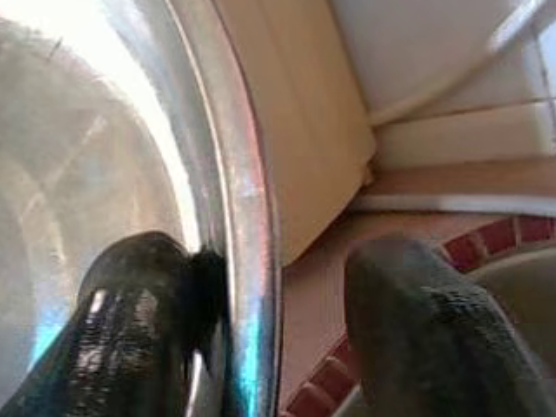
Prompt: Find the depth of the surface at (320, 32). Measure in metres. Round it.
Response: 0.44

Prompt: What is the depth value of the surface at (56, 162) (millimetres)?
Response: 127

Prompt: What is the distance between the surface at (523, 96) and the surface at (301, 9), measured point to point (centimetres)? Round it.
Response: 15

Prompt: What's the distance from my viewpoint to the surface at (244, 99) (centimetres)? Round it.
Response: 9

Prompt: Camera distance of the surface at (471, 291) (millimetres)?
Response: 78

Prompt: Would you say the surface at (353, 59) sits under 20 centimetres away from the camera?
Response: No

